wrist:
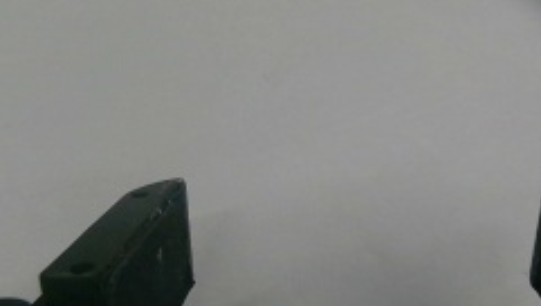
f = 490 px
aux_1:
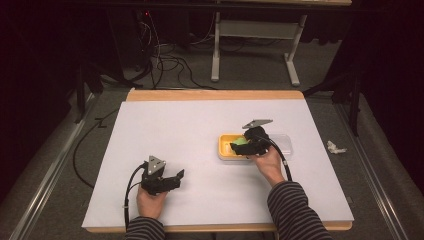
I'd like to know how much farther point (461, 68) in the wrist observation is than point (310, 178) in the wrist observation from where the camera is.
Point (461, 68) in the wrist observation is farther by 0.049 m.

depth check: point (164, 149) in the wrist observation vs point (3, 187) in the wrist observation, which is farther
Point (164, 149) in the wrist observation, it's more distant.

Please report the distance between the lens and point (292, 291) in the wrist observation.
I'd estimate 0.158 m.

